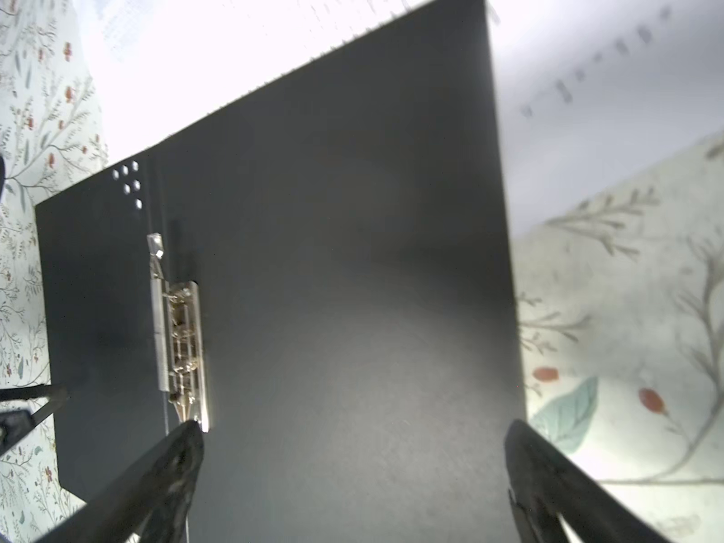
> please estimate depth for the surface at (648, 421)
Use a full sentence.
The estimated depth of the surface at (648, 421) from the camera is 10.8 cm.
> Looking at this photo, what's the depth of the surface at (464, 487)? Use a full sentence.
The picture puts the surface at (464, 487) at a depth of 13.8 cm.
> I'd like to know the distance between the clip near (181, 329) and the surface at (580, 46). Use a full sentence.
A string stretched from the clip near (181, 329) to the surface at (580, 46) would measure 26.2 cm.
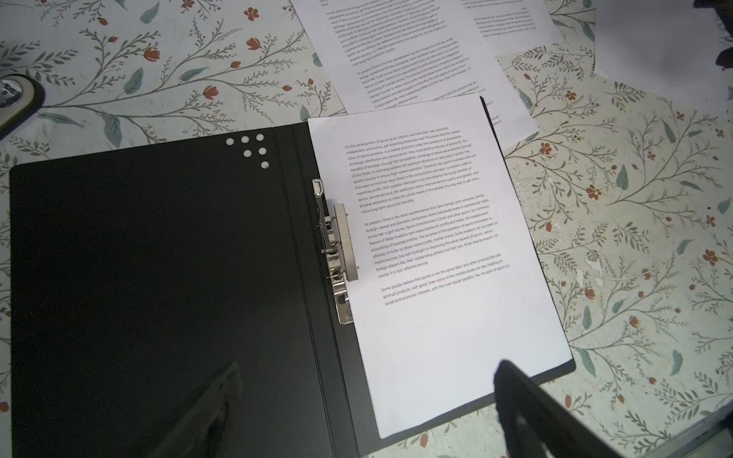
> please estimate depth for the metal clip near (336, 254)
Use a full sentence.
The estimated depth of the metal clip near (336, 254) from the camera is 24.5 cm.
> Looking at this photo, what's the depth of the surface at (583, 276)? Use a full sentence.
The picture puts the surface at (583, 276) at a depth of 29.0 cm.
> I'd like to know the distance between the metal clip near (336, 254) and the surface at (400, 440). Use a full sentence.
A string stretched from the metal clip near (336, 254) to the surface at (400, 440) would measure 16.7 cm.
